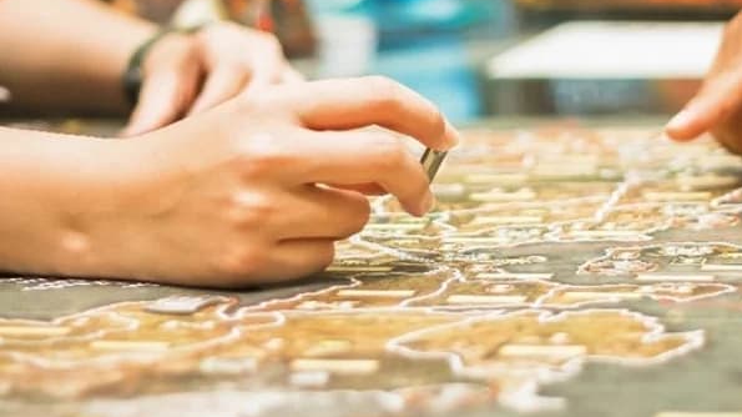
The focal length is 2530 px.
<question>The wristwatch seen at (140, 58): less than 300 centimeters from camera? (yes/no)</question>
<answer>yes</answer>
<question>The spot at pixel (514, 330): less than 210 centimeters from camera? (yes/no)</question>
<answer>yes</answer>
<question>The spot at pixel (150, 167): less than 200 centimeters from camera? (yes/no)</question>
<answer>yes</answer>
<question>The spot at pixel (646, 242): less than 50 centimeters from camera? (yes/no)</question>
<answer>no</answer>
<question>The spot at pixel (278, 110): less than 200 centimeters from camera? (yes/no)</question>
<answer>yes</answer>
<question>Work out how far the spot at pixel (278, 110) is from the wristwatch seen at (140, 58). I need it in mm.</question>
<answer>about 440 millimeters</answer>
